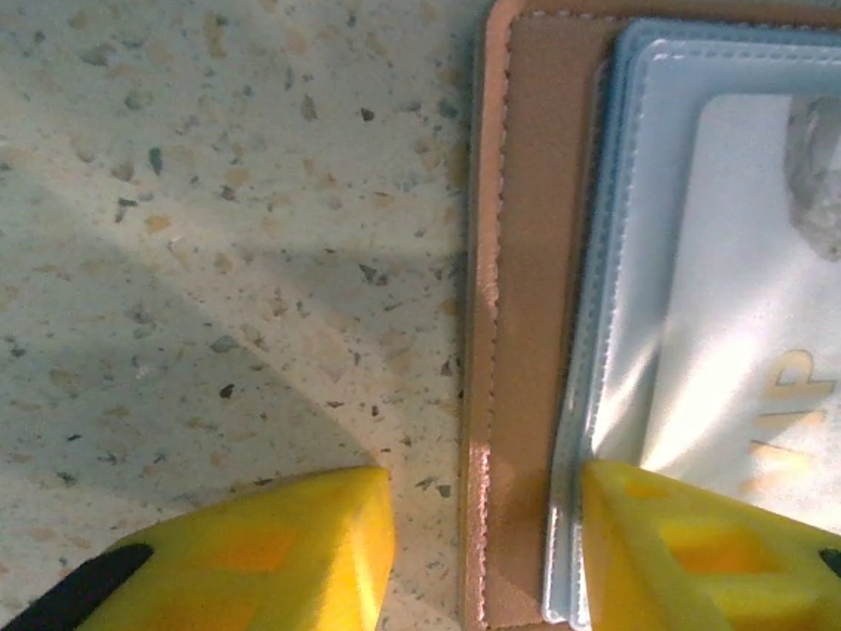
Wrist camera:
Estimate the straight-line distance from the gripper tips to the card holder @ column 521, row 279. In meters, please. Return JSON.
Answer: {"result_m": 0.036}
